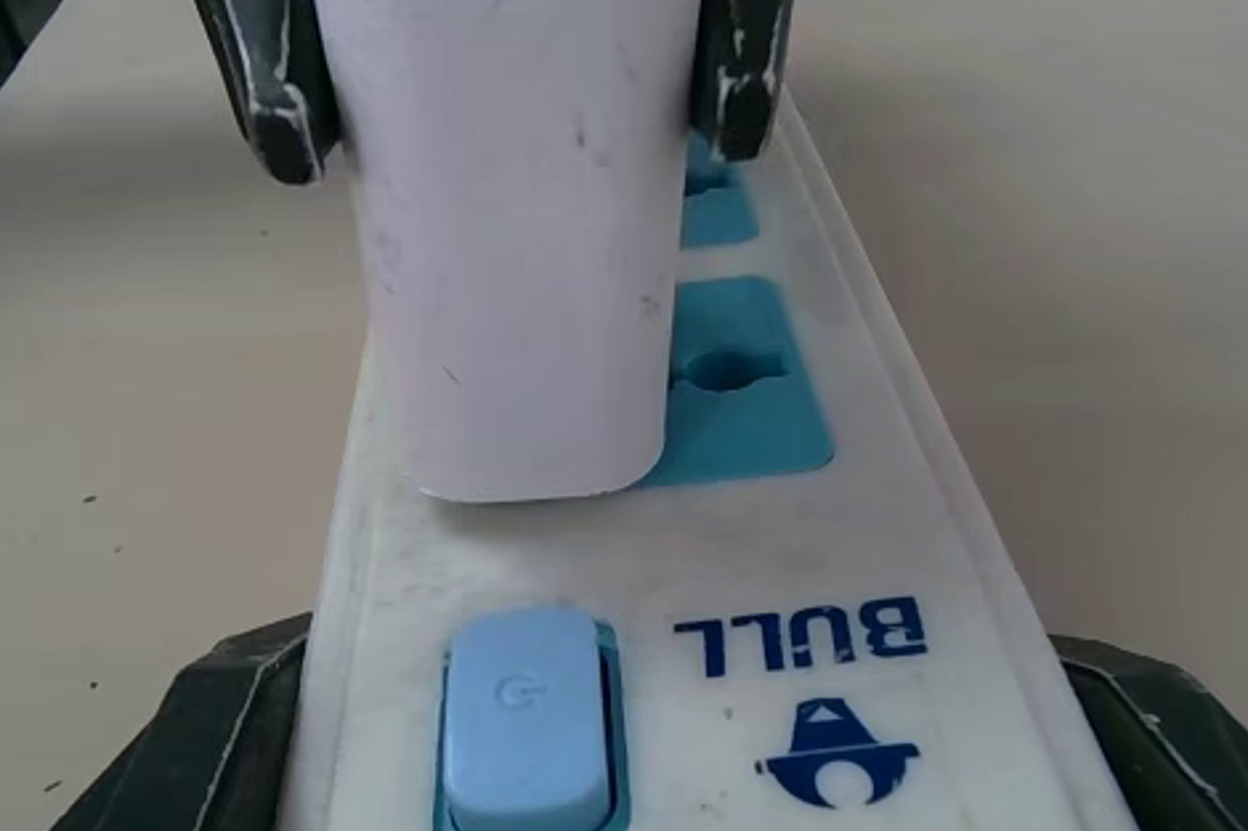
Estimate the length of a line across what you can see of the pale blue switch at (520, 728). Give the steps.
Physical size ≈ 1.1 cm
Edges: (445, 735), (604, 721)
Apparent size = √((604 − 445)² + (735 − 721)²) = 160 px
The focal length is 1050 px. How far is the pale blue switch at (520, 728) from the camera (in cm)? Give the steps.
Depth = focal length × physical size / apparent size = 1050 × 1.1 / 160 = 7.2 cm
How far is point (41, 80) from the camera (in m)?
0.286
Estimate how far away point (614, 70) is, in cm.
6.9
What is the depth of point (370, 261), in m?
0.078
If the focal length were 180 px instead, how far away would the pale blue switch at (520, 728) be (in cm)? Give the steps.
Depth = focal length × physical size / apparent size = 180 × 1.1 / 160 = 1.2 cm
